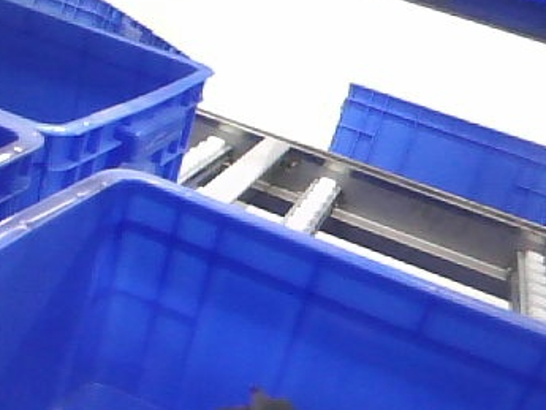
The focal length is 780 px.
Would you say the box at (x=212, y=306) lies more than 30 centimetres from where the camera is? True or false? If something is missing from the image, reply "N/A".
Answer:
true
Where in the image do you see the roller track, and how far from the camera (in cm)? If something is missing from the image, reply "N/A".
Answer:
(x=417, y=220), 114.6 centimetres
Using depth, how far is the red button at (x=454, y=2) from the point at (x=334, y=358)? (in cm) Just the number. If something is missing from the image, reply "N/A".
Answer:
N/A
